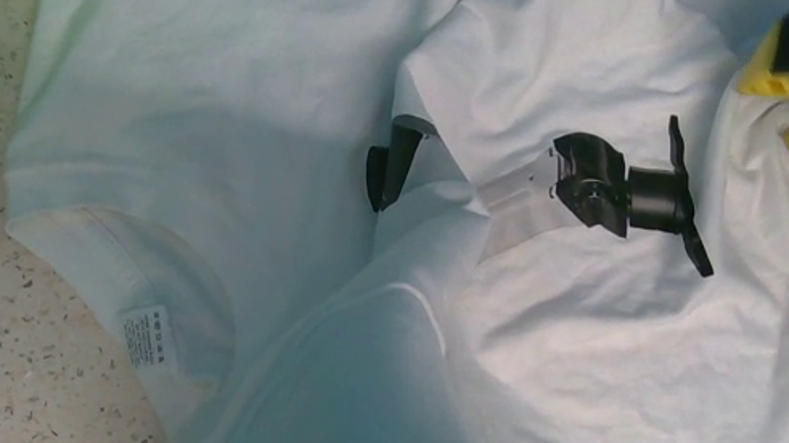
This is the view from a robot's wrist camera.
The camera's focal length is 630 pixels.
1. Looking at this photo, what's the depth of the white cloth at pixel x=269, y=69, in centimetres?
32.4 cm
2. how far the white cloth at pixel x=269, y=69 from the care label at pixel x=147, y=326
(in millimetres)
146 mm
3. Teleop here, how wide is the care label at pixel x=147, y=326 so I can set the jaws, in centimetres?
2.0 cm
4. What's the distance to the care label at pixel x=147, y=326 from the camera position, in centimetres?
28.9 cm
